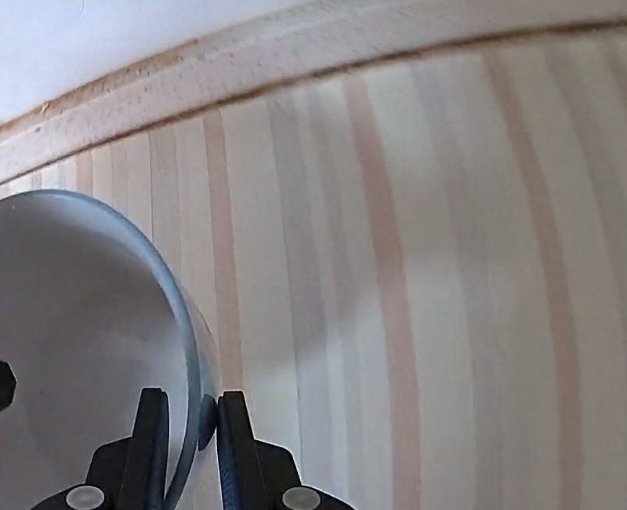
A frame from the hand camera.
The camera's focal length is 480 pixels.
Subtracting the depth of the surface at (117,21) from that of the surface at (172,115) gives 2.2 inches.
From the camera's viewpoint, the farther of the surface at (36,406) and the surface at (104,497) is the surface at (36,406).
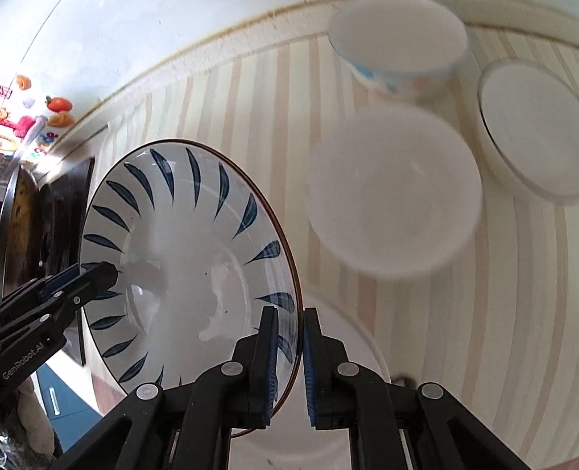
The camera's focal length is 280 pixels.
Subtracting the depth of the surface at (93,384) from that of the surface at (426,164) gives -5.4 inches.
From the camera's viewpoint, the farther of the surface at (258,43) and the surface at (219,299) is the surface at (258,43).
